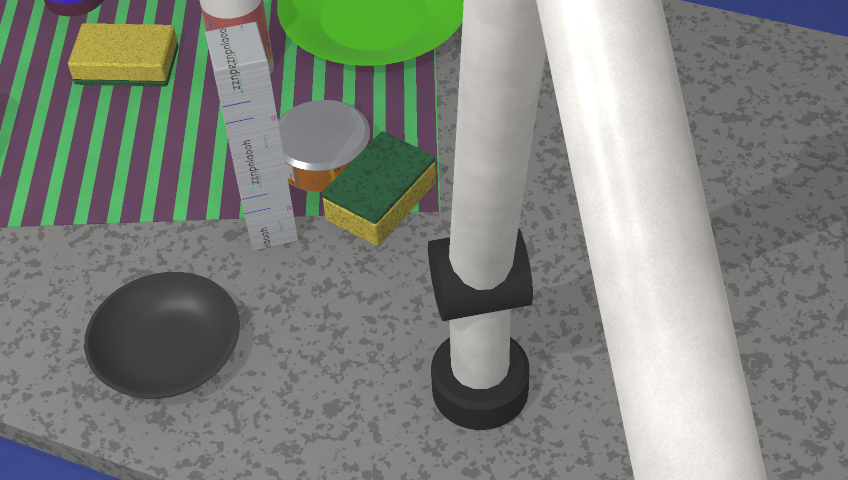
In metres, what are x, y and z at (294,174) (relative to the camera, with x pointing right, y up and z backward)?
(-0.110, 0.056, -1.119)

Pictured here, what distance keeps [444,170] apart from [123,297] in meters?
0.295

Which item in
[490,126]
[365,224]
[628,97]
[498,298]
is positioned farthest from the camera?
[365,224]

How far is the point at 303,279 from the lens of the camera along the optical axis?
1.073 m

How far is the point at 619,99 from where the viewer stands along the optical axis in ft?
1.427

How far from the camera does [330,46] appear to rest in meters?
1.239

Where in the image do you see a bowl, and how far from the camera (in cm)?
[162,335], 103.7 cm

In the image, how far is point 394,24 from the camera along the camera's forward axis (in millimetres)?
1264

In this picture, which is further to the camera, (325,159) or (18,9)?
(18,9)

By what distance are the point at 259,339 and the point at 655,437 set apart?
646 millimetres

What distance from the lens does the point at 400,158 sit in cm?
110.8

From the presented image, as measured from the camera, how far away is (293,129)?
3.719 ft

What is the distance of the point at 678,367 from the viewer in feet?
1.380

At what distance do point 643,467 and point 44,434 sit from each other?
666mm

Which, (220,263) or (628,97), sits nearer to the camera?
(628,97)

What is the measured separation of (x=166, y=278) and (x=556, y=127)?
370 mm

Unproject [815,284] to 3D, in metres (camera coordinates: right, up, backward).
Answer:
(0.311, -0.035, -1.051)

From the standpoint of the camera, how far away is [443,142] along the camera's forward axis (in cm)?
116.7
